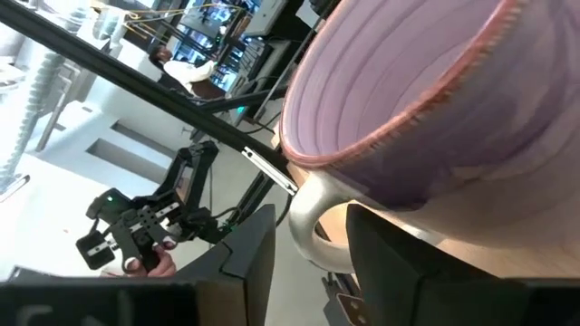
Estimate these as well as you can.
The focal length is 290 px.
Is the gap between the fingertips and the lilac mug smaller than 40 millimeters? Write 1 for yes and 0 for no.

0

